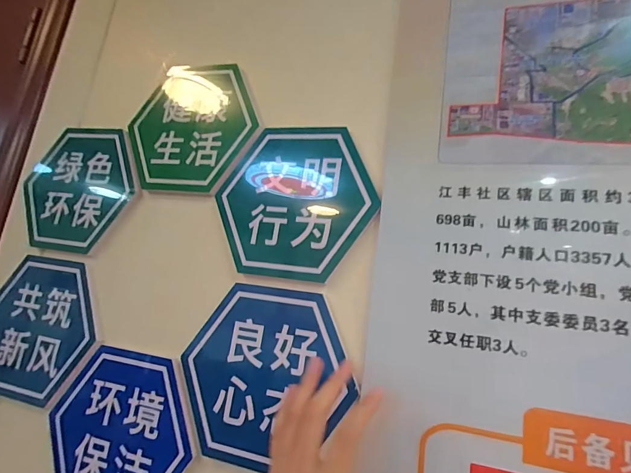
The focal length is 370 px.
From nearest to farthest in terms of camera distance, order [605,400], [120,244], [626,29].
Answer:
[605,400], [626,29], [120,244]

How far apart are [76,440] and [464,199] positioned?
1.665 feet

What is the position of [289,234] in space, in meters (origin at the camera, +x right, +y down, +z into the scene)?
(-0.028, -0.002, 0.418)

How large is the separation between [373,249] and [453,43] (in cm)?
24.4

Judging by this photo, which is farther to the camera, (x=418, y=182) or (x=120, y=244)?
(x=120, y=244)

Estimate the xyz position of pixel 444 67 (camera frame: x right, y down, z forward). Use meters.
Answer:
(0.142, -0.184, 0.397)

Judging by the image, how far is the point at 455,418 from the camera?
32.4 cm

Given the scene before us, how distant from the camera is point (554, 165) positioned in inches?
13.29

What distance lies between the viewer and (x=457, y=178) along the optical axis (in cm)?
36.8

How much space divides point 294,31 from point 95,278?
0.474m

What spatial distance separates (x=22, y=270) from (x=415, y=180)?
537 millimetres

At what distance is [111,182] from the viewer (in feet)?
1.697

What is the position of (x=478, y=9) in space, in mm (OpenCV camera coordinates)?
(180, -250, 399)

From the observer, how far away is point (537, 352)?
1.027 feet

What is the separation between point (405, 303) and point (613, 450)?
0.197m

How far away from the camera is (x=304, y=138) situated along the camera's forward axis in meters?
0.438

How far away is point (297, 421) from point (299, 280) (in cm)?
14.6

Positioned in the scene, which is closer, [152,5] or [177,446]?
[177,446]

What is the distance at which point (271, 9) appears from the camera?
584 millimetres

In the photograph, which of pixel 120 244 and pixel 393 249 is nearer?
pixel 393 249

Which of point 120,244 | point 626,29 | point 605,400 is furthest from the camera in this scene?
point 120,244

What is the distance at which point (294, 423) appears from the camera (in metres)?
0.294

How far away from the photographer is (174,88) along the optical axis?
0.527 meters
